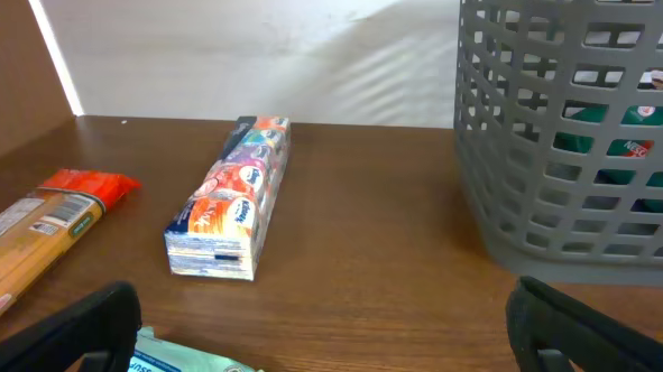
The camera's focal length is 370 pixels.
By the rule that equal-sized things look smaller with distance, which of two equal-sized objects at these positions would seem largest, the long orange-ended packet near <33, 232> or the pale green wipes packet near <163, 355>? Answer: The pale green wipes packet.
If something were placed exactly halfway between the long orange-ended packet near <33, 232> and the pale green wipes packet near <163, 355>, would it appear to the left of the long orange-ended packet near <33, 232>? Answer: No.
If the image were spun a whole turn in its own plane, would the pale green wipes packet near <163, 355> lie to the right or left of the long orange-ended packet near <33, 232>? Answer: Right.
